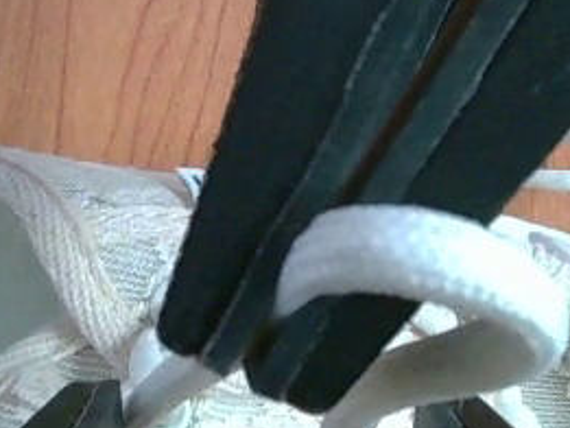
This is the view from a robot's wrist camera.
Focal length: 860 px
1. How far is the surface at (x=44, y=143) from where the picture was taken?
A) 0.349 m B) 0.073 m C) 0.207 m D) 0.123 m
C) 0.207 m
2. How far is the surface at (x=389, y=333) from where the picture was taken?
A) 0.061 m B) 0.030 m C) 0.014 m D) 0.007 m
A) 0.061 m
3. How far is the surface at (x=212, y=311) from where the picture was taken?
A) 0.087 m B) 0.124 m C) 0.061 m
C) 0.061 m
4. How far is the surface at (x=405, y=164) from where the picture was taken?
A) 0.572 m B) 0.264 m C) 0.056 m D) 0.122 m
C) 0.056 m
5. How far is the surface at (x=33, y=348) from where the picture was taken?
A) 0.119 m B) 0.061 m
A) 0.119 m
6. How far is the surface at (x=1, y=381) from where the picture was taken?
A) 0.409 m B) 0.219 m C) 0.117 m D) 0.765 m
C) 0.117 m
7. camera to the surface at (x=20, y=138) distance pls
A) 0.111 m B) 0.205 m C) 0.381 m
B) 0.205 m
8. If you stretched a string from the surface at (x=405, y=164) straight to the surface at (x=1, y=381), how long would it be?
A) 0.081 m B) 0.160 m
A) 0.081 m
